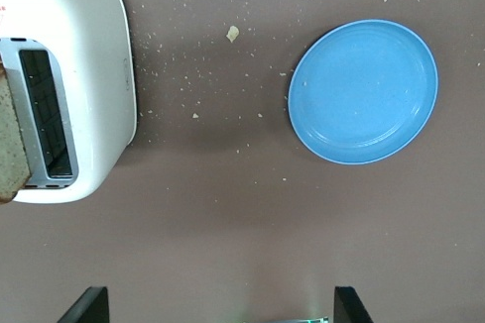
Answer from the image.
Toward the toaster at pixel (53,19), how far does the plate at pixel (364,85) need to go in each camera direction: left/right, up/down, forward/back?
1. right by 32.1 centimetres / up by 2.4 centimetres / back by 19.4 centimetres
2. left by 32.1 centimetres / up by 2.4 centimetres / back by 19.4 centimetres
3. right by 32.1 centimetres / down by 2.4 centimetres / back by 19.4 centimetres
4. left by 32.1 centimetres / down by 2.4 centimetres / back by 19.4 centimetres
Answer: 2
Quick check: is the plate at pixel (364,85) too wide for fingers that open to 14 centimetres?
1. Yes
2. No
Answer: 1
